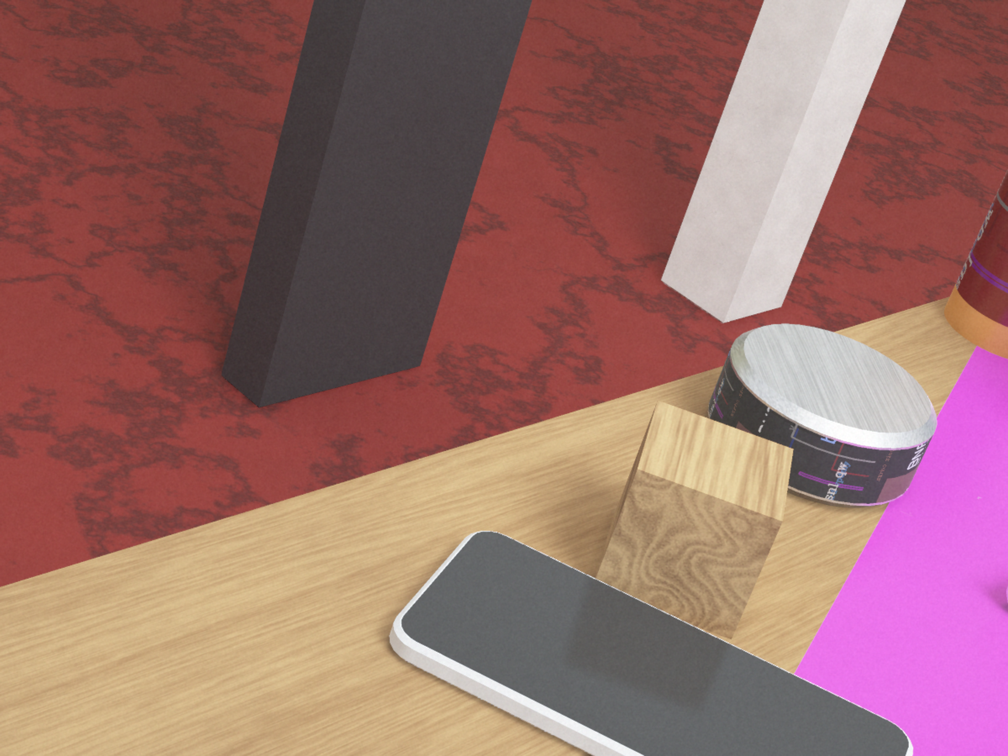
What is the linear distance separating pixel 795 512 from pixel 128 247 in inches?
62.98

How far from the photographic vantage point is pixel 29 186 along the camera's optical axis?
2272 millimetres

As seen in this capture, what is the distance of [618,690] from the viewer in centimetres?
58.5

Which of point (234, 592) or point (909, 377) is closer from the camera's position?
point (234, 592)

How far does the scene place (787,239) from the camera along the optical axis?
2.483m

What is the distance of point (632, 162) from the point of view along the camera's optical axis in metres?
2.873

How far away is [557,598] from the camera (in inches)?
24.28

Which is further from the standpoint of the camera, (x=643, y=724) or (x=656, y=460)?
(x=656, y=460)

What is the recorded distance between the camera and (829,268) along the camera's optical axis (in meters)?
2.743

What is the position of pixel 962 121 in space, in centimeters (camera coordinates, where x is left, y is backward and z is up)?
(-83.2, -349.3, 46.6)

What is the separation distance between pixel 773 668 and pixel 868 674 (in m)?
0.045

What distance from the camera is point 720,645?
2.035 ft

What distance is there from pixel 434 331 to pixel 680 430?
1610mm

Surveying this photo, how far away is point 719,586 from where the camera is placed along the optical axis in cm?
63.2

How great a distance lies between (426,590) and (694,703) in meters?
0.090

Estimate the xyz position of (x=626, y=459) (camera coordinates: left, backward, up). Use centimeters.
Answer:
(-4.6, -72.1, -3.0)

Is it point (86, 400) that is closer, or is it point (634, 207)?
point (86, 400)
